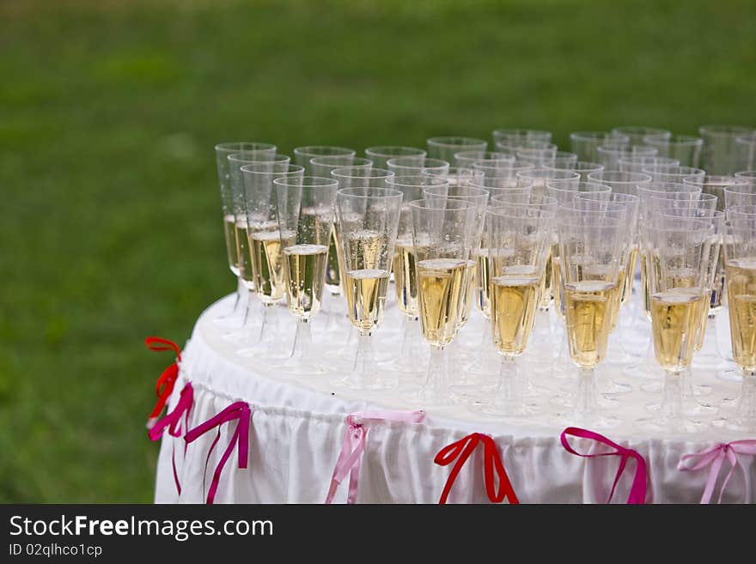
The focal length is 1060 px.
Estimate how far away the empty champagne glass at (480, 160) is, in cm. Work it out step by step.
Edges: (453, 158), (515, 158)
Real span ≈ 18.1 cm
Span in pixels = 515 - 453 = 62 px
Depth = focal length · real span / span in pixels = 1060 · 18.1 / 62 = 309.5 cm
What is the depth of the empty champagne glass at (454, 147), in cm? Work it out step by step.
Edges: (426, 149), (486, 149)
Real span ≈ 18.4 cm
Span in pixels = 486 - 426 = 60 px
Depth = focal length · real span / span in pixels = 1060 · 18.4 / 60 = 325.1 cm
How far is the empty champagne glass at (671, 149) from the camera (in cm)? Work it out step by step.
Edges: (644, 141), (701, 152)
Real span ≈ 19.1 cm
Span in pixels = √((701 - 644)² + (152 - 141)²) = 58 px
Depth = focal length · real span / span in pixels = 1060 · 19.1 / 58 = 349.1 cm
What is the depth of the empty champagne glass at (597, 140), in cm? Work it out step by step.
Edges: (569, 141), (628, 143)
Real span ≈ 19.4 cm
Span in pixels = √((628 - 569)² + (143 - 141)²) = 59 px
Depth = focal length · real span / span in pixels = 1060 · 19.4 / 59 = 348.5 cm
